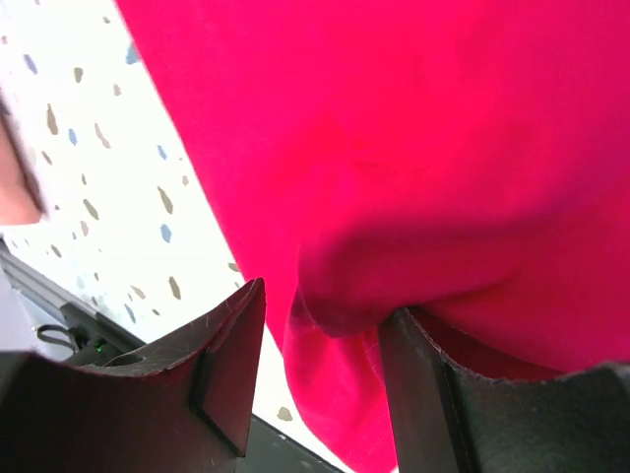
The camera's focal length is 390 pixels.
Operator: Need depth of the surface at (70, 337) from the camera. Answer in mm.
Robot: Looks like 423 mm.
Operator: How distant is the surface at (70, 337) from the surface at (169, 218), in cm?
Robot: Best guess: 28.9 cm.
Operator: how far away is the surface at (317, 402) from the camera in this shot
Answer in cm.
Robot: It's roughly 17.5 cm from the lens.
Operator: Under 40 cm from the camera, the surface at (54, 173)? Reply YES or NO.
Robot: YES.
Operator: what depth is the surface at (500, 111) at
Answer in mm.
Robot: The camera is 103 mm from the surface at (500, 111).
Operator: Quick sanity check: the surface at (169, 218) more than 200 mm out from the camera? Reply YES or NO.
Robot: YES.
